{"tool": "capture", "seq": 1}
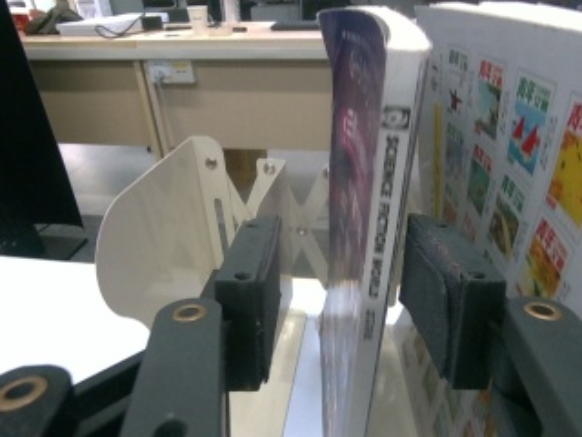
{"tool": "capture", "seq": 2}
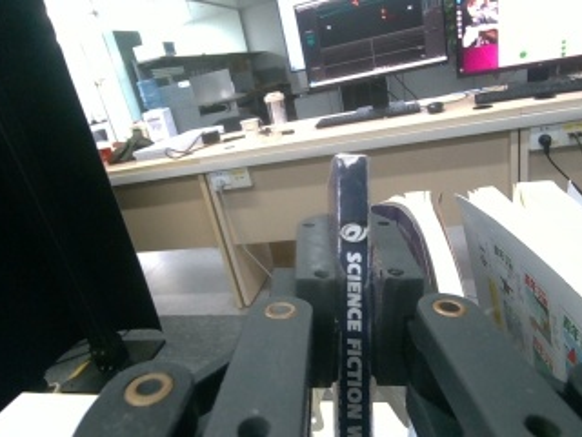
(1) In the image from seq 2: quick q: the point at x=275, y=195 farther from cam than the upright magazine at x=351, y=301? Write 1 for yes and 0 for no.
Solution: 1
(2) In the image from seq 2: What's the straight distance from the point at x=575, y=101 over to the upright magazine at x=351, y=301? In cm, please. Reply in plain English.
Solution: The direct distance between the point at x=575, y=101 and the upright magazine at x=351, y=301 works out to 151.7 centimetres.
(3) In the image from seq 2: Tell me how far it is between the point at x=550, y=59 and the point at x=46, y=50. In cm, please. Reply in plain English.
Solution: distance from the point at x=550, y=59 to the point at x=46, y=50 is roughly 176.9 centimetres
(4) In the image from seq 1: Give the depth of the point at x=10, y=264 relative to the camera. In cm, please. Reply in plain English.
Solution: In camera coordinates, the point at x=10, y=264 has a depth of 46.6 centimetres.
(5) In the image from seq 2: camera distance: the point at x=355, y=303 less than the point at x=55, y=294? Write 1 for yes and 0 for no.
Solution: 1
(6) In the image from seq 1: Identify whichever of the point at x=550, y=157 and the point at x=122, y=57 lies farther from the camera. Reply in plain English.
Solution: Of the point at x=550, y=157 and the point at x=122, y=57, the more remote from the camera is the point at x=122, y=57.
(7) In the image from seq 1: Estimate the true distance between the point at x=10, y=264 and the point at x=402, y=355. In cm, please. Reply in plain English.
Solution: The actual distance between the point at x=10, y=264 and the point at x=402, y=355 is close to 44.3 centimetres.
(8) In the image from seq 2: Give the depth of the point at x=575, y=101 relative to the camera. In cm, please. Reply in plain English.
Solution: The distance between the camera and the point at x=575, y=101 comes out to 123.4 centimetres.
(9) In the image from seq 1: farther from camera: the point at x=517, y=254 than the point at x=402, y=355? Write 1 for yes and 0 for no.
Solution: 0
